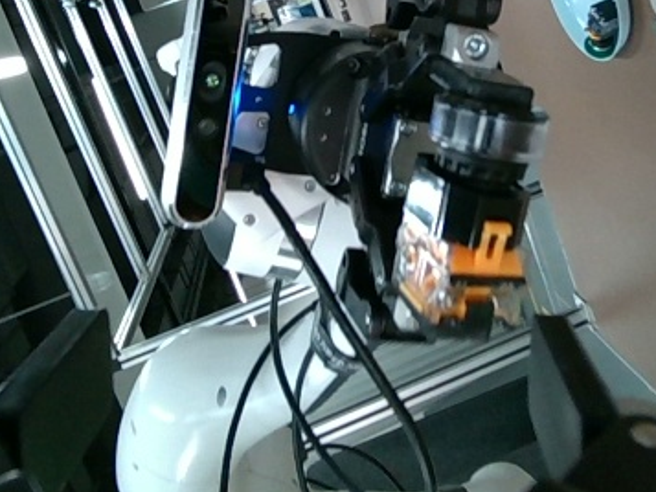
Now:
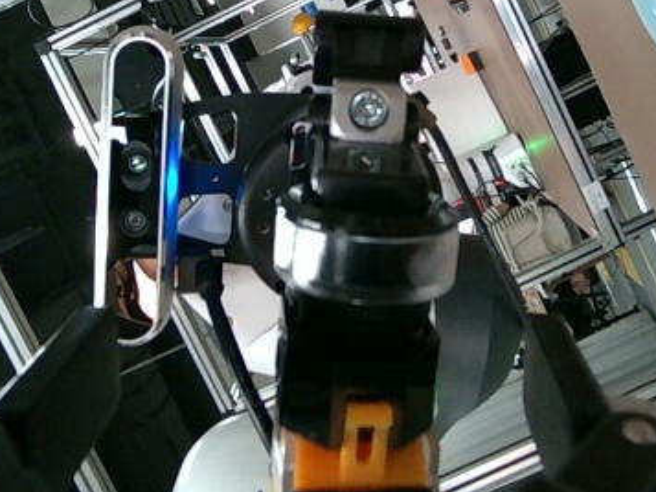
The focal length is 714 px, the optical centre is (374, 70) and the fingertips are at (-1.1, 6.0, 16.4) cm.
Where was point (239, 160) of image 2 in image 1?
[282, 86]
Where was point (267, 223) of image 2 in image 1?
[325, 132]
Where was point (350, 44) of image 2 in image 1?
[454, 1]
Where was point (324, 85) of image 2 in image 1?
[407, 30]
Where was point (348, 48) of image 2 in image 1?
[452, 3]
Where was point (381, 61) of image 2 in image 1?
[475, 15]
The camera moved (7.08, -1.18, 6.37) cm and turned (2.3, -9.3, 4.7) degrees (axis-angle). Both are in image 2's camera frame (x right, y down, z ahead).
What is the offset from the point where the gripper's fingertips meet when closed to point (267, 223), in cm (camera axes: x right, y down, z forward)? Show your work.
Match in image 1: (325, 132)
Lens distortion: small
With the camera's turn undone = (325, 132) rotated by (-2.3, 9.3, -4.7) degrees = (448, 160)
Disparity in x = 448 − 267 = 181 px
Pixels from centre = 448 − 374 = 74 px
Depth = (focal length × move right − pixels from centre × move ahead) ÷ disparity = (714 × 7.08 − 74 × 6.37) ÷ 181 = (5055.12 − 471.38) ÷ 181 = 4583.74 ÷ 181 = 25.3 cm
Right of the camera = (x − centre x) × depth ÷ focal length = (267 − 374) × 25.3 ÷ 714 = -3.8 cm
Down from the camera = (y − centre y) × depth ÷ focal length = (223 − 70) × 25.3 ÷ 714 = 5.4 cm
Offset = (right, down, depth) − fingertips = (-3.8, 5.4, 25.3) − (-1.1, 6.0, 16.4) = (-2.7, -0.6, 8.9) cm
If I closed now, would that point be between the fingertips? no
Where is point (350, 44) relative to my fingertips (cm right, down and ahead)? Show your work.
Match in image 1: (454, 1)
Lens distortion: small
With the camera's turn undone = (454, 1) rotated by (-2.3, 9.3, -4.7) degrees = (569, 17)
Disparity in x = 569 − 350 = 219 px
Pixels from centre = 569 − 374 = 195 px
Depth = (focal length × move right − pixels from centre × move ahead) ÷ disparity = (714 × 7.08 − 195 × 6.37) ÷ 219 = (5055.12 − 1242.15) ÷ 219 = 3812.97 ÷ 219 = 17.4 cm
Right of the camera = (x − centre x) × depth ÷ focal length = (350 − 374) × 17.4 ÷ 714 = -0.6 cm
Down from the camera = (y − centre y) × depth ÷ focal length = (44 − 70) × 17.4 ÷ 714 = -0.6 cm
Offset = (right, down, depth) − fingertips = (-0.6, -0.6, 17.4) − (-1.1, 6.0, 16.4) = (0.5, -6.6, 1.0) cm
If I closed now, would that point be between the fingertips? no
